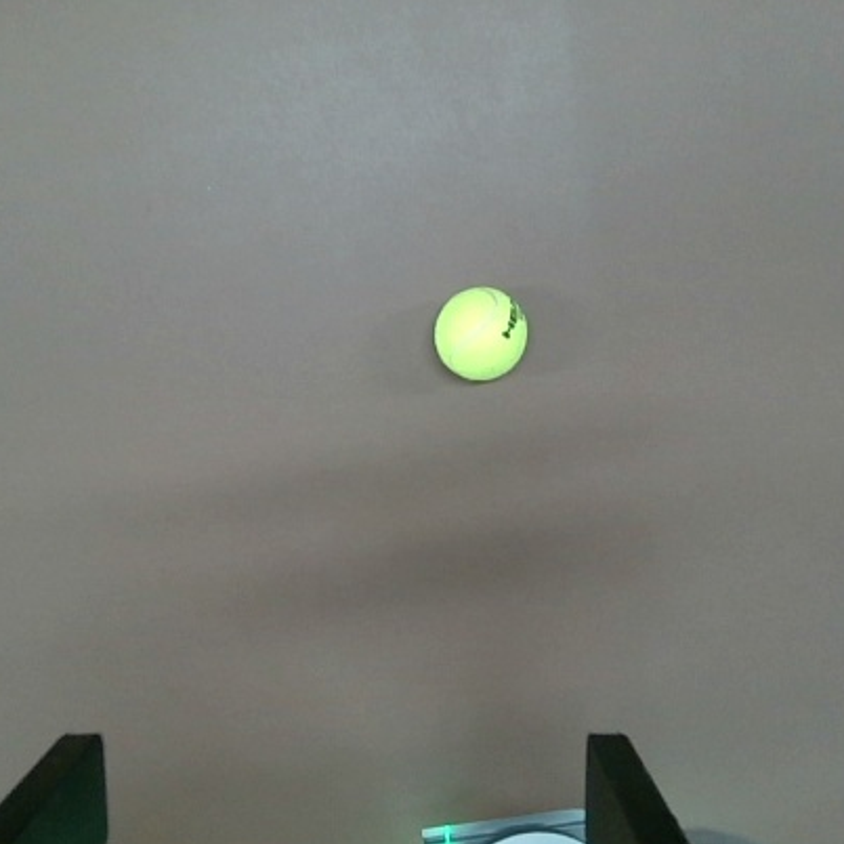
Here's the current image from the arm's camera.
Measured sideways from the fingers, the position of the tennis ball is 2 inches right.
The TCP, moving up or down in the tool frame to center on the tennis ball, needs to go 4 inches up.
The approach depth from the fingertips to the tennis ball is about 16 inches.
